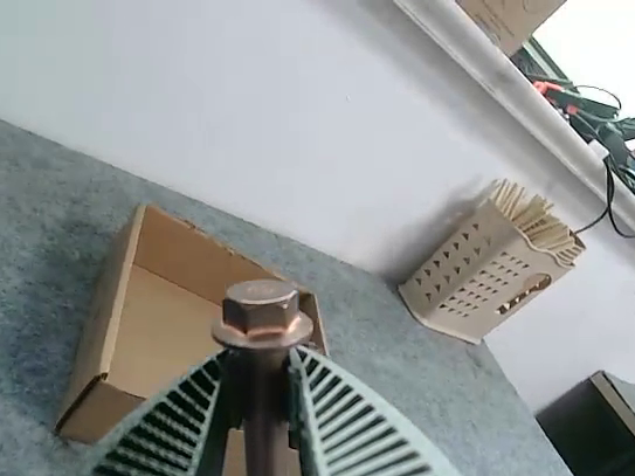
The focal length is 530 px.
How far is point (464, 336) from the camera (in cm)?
70.1
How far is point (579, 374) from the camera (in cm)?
107.2
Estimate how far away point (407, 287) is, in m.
0.68
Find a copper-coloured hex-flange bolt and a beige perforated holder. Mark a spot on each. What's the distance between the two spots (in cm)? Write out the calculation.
Copper-coloured hex-flange bolt: pixel (261, 324), depth ~ 11.2 cm
Beige perforated holder: pixel (487, 271), depth ~ 61.0 cm
Offset in the image plane ~ 24.2 cm
Depth offset = 61.0 - 11.2 = 49.8 cm
Total distance = sqrt(offset in the image plane**2 + depth offset**2) = sqrt(24.2**2 + 49.8**2) = 55.4 cm
